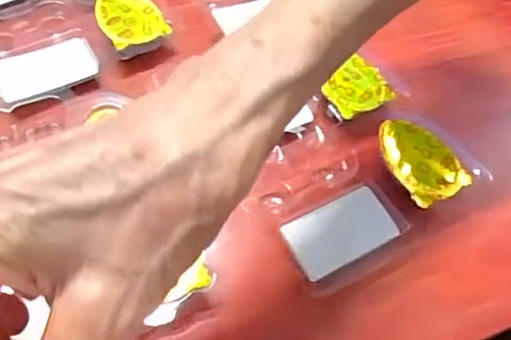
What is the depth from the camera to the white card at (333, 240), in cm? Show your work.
Edges: (294, 258), (387, 207)
Real size across the view ≈ 5.2 cm
Apparent size = √((387 − 294)² + (258 − 207)²) = 106 px
Focal length ≈ 540 px
Depth = focal length × real size ÷ apparent size = 540 × 5.2 ÷ 106 = 26.5 cm
